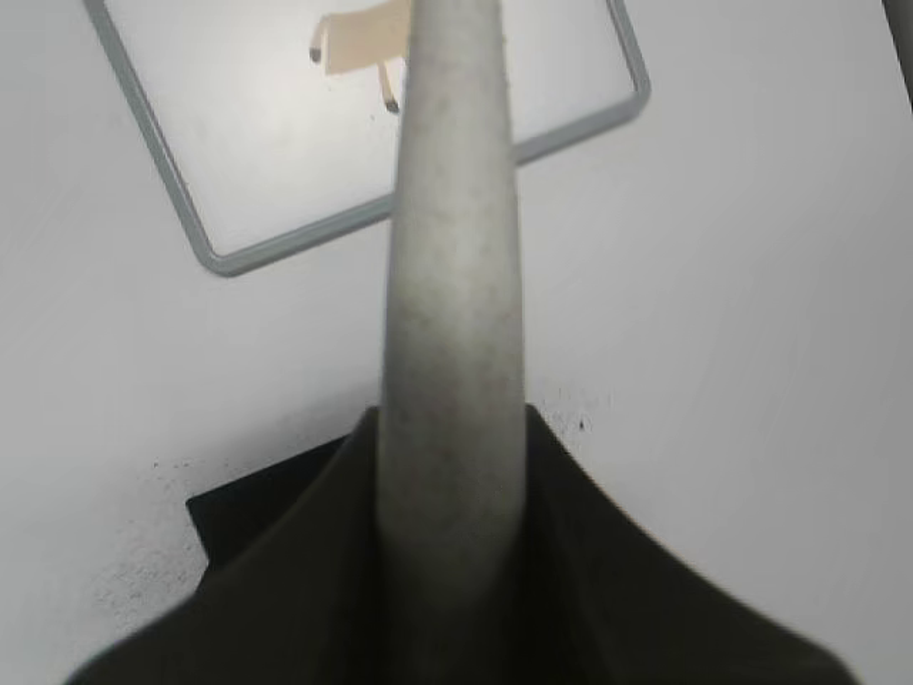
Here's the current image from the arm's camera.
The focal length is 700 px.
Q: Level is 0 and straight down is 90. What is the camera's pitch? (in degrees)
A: about 80°
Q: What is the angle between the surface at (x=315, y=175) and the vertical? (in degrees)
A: about 90°
